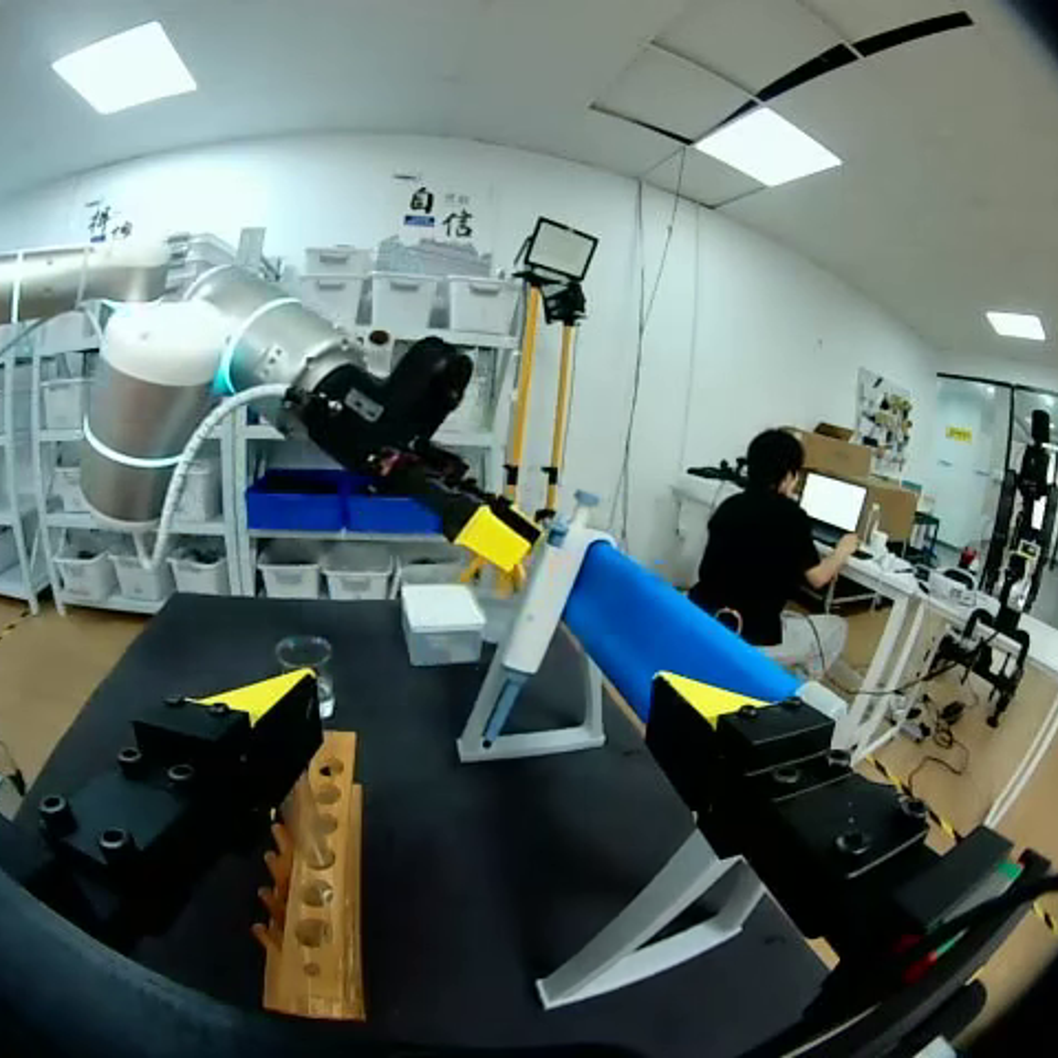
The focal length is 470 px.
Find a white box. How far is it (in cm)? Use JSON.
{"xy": [444, 622], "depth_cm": 61.7}
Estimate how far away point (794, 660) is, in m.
1.332
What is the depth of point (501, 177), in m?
2.088
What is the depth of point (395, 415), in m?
0.301
